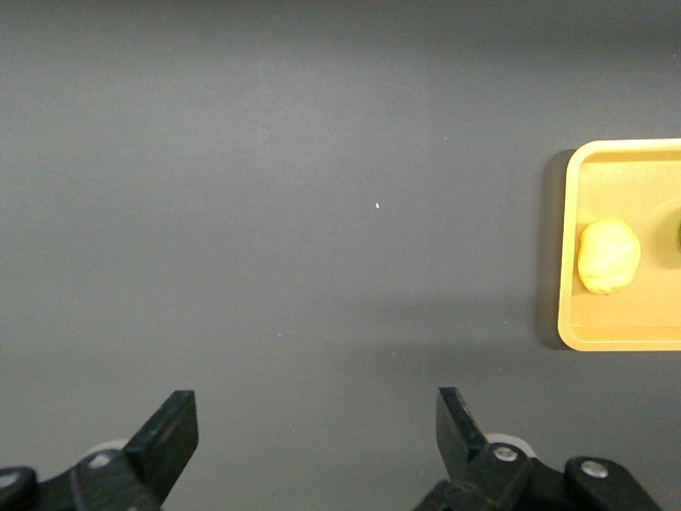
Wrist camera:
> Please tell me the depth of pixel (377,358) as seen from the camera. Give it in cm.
57.1 centimeters from the camera.
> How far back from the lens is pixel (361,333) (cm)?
About 56.7 centimeters from the camera.
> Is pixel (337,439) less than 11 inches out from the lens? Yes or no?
No
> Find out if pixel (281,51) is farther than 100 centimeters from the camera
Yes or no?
No
